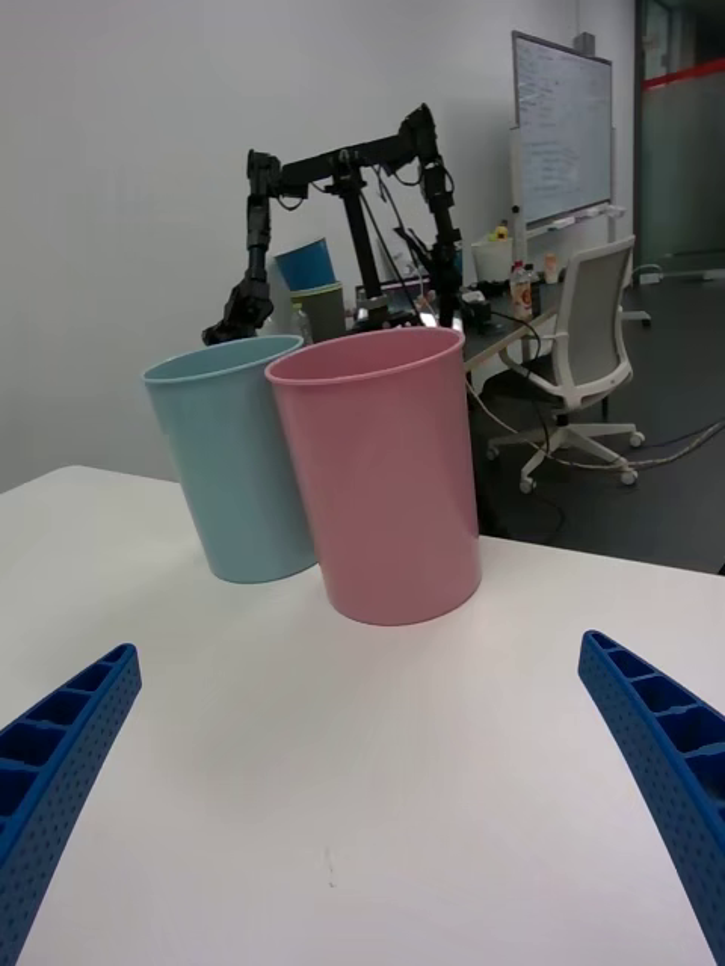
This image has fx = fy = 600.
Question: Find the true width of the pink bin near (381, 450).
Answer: 0.141 meters

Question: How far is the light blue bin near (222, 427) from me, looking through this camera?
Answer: 0.537 meters

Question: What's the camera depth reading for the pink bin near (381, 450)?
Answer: 0.437 meters

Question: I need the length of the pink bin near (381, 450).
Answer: 0.264 meters

